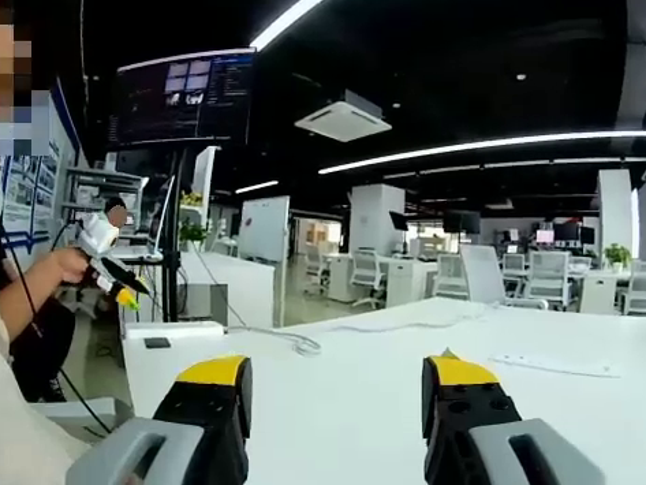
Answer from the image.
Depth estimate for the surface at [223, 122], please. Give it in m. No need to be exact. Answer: 0.8 metres.
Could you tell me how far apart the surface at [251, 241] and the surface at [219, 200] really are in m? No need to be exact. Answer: 2.7 metres.
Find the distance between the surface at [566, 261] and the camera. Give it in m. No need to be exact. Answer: 2.1 metres.
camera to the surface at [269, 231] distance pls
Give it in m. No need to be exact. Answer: 2.7 metres.
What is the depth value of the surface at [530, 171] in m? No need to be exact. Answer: 4.3 metres.
